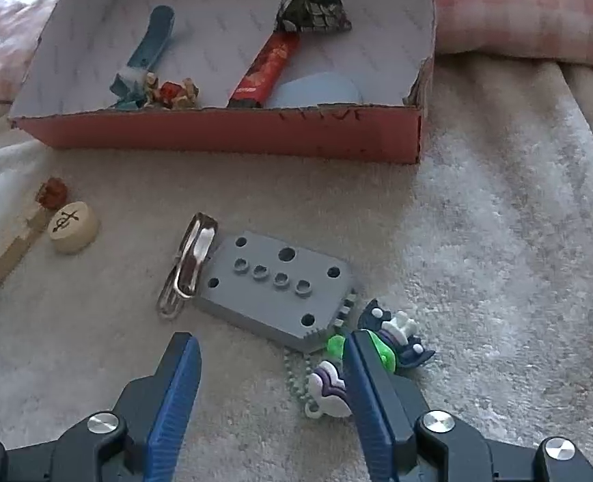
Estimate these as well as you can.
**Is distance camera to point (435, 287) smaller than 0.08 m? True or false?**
False.

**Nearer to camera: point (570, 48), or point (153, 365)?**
Point (153, 365).

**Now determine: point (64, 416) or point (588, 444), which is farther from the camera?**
Point (64, 416).

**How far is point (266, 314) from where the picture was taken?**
Approximately 0.164 m.

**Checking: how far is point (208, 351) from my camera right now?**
Approximately 0.166 m.

